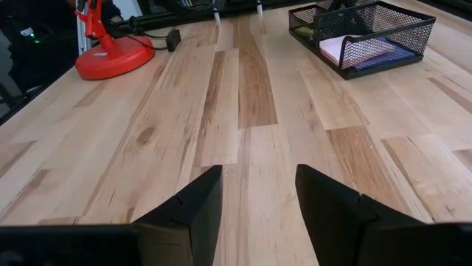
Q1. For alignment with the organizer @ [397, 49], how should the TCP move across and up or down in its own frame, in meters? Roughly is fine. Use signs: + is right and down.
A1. 0.19, -0.05

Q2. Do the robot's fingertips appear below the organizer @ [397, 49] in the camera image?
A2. yes

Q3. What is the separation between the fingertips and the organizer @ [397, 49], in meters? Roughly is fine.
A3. 0.30

